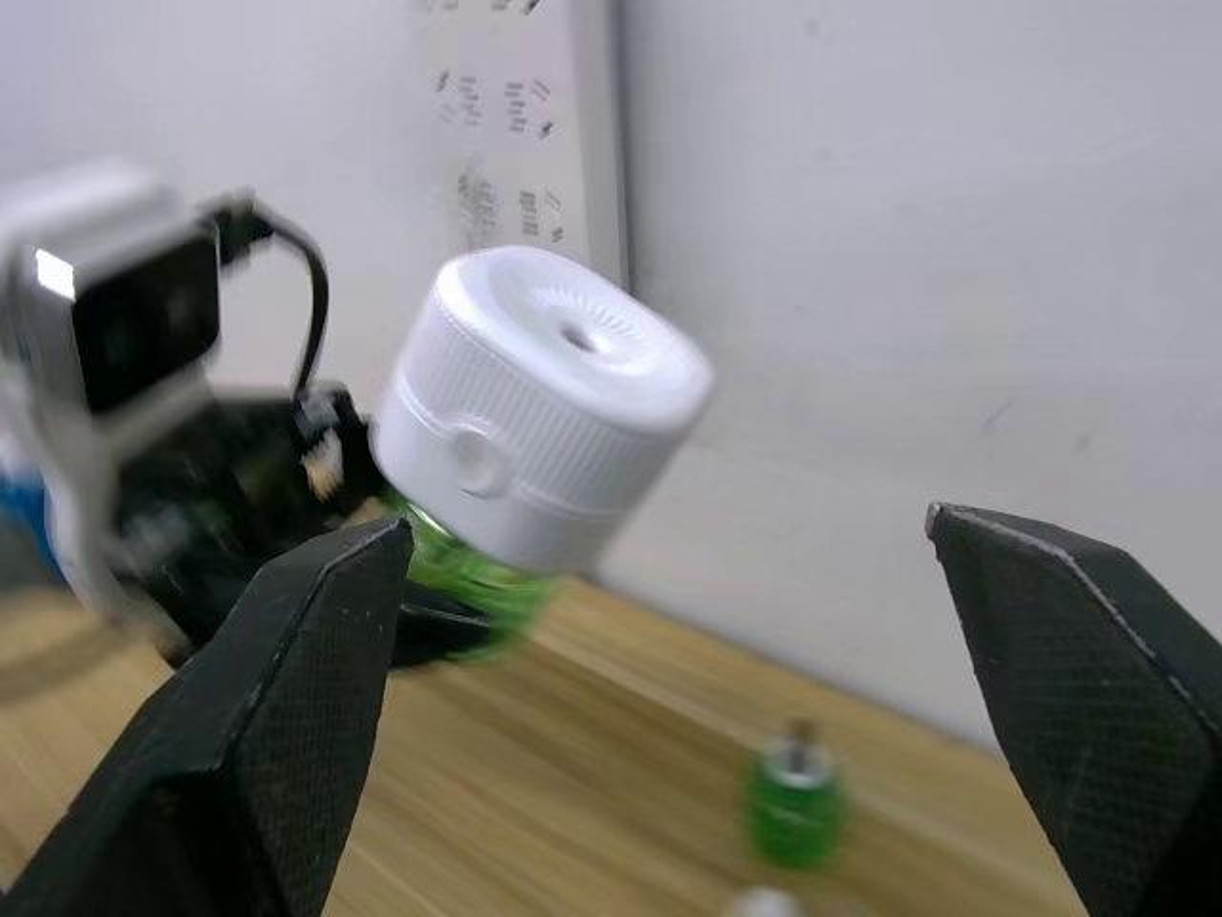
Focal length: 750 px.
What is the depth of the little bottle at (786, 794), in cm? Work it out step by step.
Real span ≈ 4.3 cm
Endpoints: (745, 794), (844, 794)
Span in pixels = 844 - 745 = 99 px
Distance from the camera = focal length × real span / span in pixels = 750 × 4.3 / 99 = 32.6 cm
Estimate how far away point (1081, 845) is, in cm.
7.0
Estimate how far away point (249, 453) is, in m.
0.184
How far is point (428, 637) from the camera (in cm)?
15.2
